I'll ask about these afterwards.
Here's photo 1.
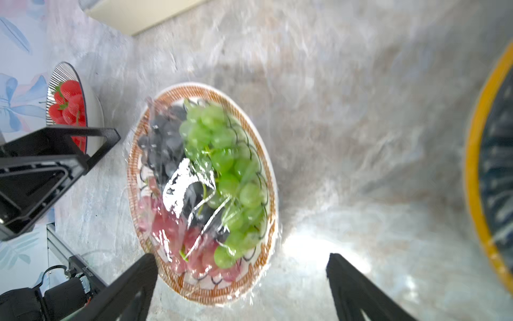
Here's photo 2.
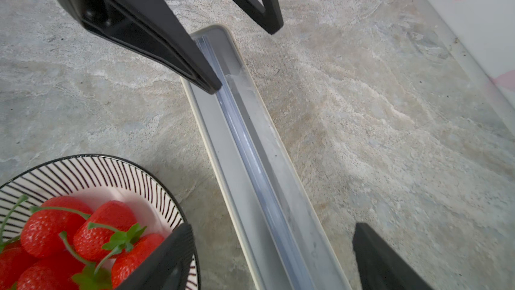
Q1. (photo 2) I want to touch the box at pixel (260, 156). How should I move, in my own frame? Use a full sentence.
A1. The displacement from the fingertips to the box at pixel (260, 156) in the end-effector frame is 0.5 inches to the left, 0.2 inches up and 2.0 inches forward.

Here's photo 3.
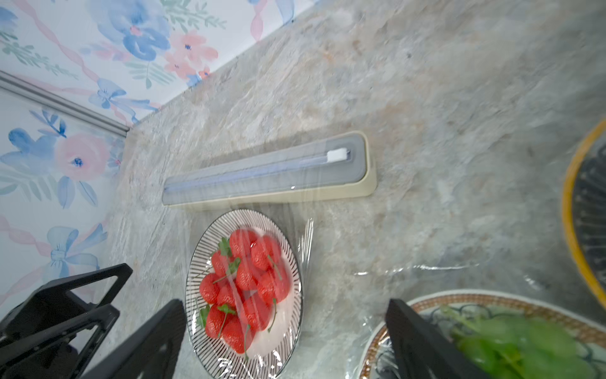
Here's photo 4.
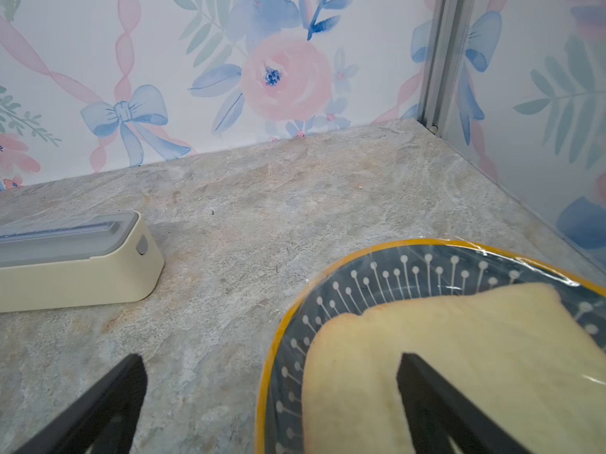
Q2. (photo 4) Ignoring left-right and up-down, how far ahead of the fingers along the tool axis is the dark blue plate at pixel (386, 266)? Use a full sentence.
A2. Along where the gripper points, the separation between its tips and the dark blue plate at pixel (386, 266) is 3.7 inches.

